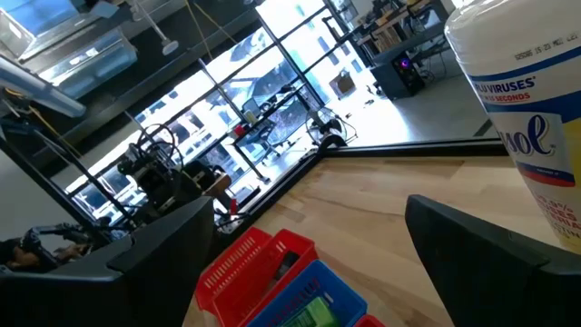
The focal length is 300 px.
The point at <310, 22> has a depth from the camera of 155.1 inches.
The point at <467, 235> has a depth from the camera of 3.0 inches.
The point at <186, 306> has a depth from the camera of 3.3 inches.
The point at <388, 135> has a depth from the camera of 120.6 inches.
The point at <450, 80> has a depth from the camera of 128.5 inches.
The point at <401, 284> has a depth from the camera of 12.4 inches.
